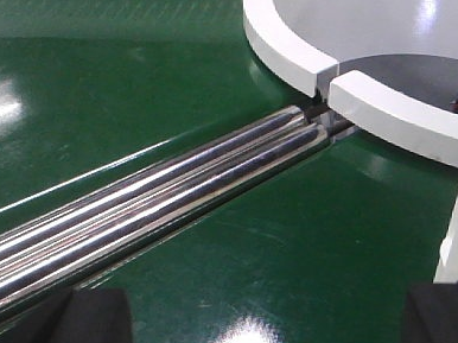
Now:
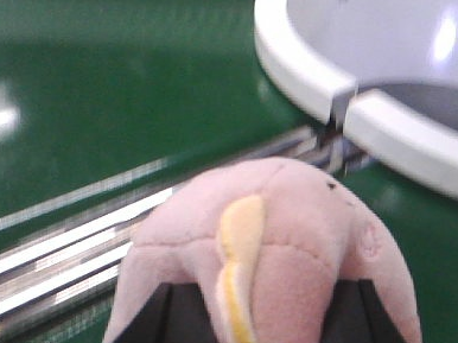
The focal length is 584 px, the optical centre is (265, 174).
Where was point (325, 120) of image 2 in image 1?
[312, 96]
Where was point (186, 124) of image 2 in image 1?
[184, 107]
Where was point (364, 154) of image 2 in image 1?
[349, 124]
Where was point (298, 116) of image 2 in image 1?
[286, 94]
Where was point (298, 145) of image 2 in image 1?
[286, 120]
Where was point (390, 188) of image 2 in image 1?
[375, 155]
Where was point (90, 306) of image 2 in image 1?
[106, 270]
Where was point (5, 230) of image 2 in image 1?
[26, 208]
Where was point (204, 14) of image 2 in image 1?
[196, 3]
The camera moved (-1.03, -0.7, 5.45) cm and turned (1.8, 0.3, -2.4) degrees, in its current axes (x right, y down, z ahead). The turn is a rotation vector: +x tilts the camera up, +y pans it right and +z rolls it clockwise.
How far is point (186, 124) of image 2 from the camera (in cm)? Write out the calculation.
Match in image 1: (184, 107)
Lens distortion: small
With the camera's turn undone = (184, 107) rotated by (-1.8, -0.3, 2.4) degrees = (184, 122)
Parallax in x = 184 - 186 = -2 px, too small to triangulate
Depth by eye ≈ 58.9 cm
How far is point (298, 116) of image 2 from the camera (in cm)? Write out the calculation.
Match in image 1: (286, 94)
Lens distortion: small
With the camera's turn undone = (286, 94) rotated by (-1.8, -0.3, 2.4) degrees = (286, 114)
Parallax in x = 286 - 298 = -12 px
Pixels from centre = 286 - 265 = 21 px
Depth = (focal length × move right - pixels from centre × move ahead) / parallax = (584 × (-1.03) - 21 × 5.45) / (-12) = (-601.52 - 114.45) / (-12) = -715.97 / (-12) = 59.7 cm
